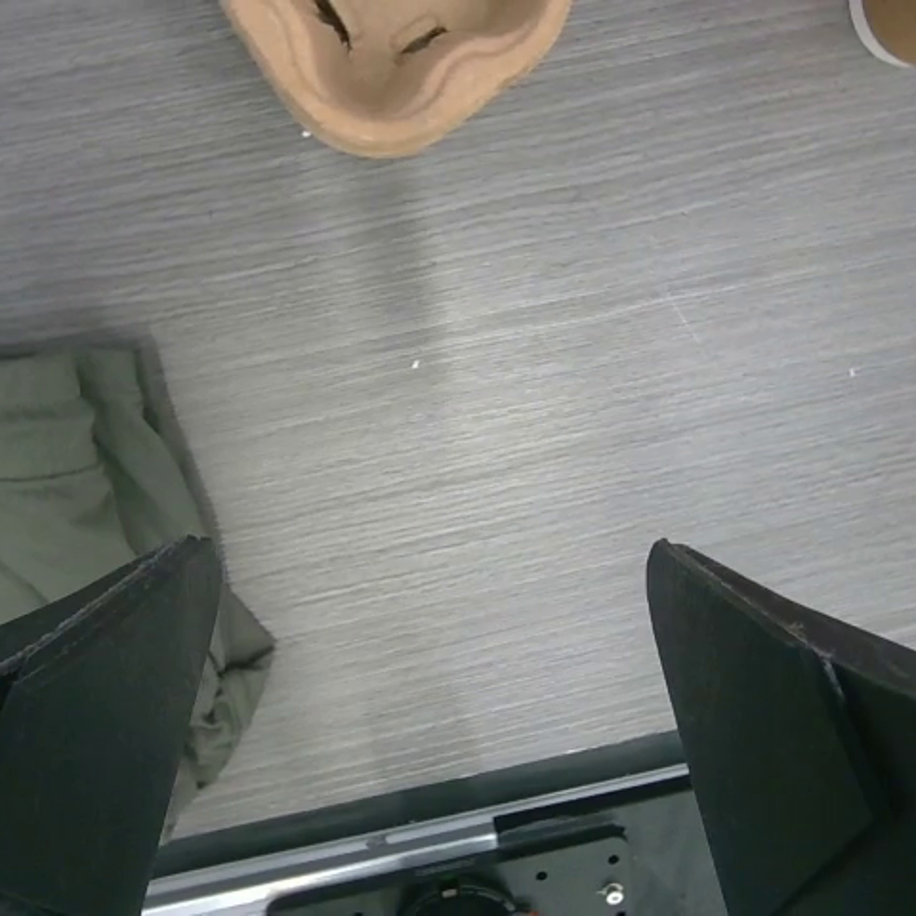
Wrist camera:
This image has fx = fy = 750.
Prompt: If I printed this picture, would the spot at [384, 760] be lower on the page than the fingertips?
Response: Yes.

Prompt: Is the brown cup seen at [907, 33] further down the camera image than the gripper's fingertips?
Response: No.

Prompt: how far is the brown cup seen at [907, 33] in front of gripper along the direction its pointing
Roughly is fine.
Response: 0.22 metres.

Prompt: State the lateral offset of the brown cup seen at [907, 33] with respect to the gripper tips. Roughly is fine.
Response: Right by 0.18 metres.

